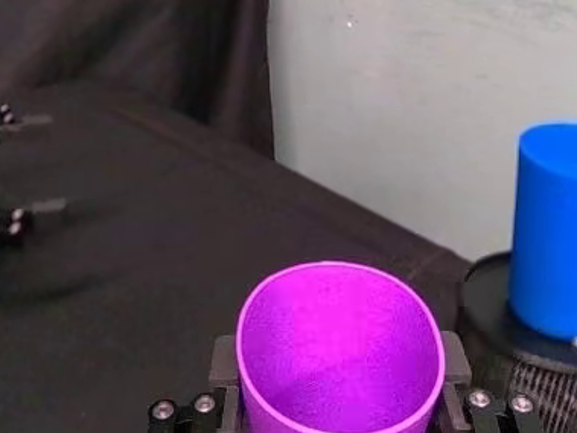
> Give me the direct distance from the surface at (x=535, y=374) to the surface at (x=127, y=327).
10.3 in.
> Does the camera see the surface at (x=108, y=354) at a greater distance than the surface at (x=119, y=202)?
No.
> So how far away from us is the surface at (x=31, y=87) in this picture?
31.8 in.
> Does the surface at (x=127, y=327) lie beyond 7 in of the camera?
Yes.
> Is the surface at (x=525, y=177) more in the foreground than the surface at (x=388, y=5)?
Yes.
